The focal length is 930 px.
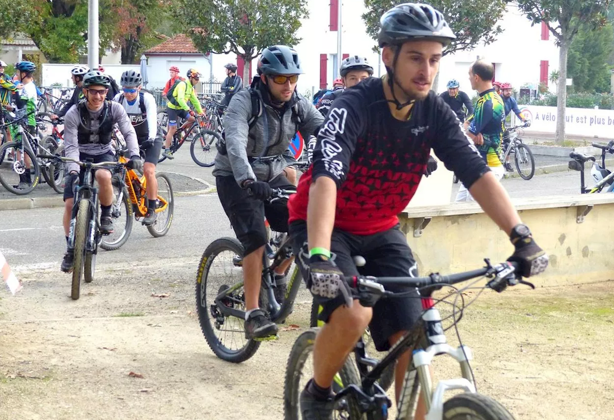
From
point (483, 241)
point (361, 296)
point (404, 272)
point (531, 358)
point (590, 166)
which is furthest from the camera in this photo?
point (590, 166)

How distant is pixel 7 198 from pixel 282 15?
21.4m

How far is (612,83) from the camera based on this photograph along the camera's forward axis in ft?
259

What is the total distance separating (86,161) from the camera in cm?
836

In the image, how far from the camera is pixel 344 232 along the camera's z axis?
3740mm

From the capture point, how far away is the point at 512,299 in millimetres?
7748

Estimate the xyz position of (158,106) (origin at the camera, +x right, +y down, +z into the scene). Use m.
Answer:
(-5.43, -3.79, 34.09)

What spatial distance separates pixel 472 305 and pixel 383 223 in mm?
3851

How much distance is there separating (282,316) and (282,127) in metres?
1.18

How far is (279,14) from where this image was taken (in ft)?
110

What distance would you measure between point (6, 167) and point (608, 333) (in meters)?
10.5

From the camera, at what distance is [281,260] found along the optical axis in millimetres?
5524

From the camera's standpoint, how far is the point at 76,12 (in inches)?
1802

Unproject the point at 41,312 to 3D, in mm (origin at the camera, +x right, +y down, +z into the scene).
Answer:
(-2006, 776, 7015)

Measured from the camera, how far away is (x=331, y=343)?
3557mm

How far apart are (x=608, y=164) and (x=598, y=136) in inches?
539

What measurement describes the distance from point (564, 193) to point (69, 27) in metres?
34.2

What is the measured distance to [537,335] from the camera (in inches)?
258

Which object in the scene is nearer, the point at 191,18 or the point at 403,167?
the point at 403,167

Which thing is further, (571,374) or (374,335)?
(571,374)

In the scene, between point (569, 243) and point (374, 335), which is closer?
point (374, 335)

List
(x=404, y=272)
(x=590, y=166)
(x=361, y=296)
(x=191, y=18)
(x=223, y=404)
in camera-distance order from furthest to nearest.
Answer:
(x=191, y=18)
(x=590, y=166)
(x=223, y=404)
(x=404, y=272)
(x=361, y=296)

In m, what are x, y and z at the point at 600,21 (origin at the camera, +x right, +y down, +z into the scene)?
(8.00, -5.15, 25.41)
